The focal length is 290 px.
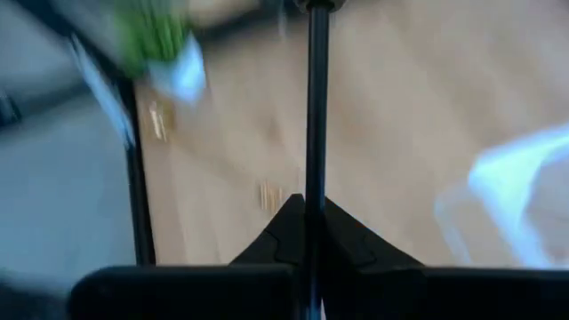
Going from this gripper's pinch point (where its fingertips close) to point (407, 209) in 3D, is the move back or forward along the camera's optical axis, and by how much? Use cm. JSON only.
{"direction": "forward", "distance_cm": 27.3}

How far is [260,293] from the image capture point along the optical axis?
0.034 metres

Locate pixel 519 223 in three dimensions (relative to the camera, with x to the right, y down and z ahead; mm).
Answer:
(289, 79, 350)

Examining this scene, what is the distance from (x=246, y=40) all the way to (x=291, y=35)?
8.7 cm

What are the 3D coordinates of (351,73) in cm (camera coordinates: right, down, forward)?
(11.4, -14.3, 48.1)

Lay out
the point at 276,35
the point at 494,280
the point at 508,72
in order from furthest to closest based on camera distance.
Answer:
1. the point at 276,35
2. the point at 508,72
3. the point at 494,280

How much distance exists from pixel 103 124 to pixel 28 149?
0.165m

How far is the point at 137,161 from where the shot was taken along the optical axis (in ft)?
1.644

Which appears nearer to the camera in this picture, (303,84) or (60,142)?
(303,84)

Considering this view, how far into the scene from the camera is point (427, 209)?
37.7 centimetres

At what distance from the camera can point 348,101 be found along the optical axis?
0.462m

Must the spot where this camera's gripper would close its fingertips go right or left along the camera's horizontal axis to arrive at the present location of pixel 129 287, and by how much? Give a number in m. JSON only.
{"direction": "left", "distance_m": 0.029}

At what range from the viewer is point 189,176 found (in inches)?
18.44

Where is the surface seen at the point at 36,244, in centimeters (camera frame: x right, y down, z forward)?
(-41.3, 14.4, 47.7)

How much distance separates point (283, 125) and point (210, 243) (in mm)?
212

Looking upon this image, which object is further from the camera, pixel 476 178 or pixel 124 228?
pixel 124 228

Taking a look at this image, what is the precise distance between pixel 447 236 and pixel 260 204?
0.825 feet

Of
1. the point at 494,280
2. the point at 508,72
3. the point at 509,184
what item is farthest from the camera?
the point at 508,72

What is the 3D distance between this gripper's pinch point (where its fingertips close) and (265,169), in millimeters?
339

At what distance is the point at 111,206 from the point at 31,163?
0.730 ft

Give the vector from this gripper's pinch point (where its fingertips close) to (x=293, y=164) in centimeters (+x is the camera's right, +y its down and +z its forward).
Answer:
(0.5, -1.1, 33.1)

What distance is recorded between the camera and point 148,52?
420 millimetres

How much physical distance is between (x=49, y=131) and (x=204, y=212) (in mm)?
396

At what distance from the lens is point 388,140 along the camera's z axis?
42.4 cm

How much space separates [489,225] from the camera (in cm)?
35.5

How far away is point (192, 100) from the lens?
1.726ft
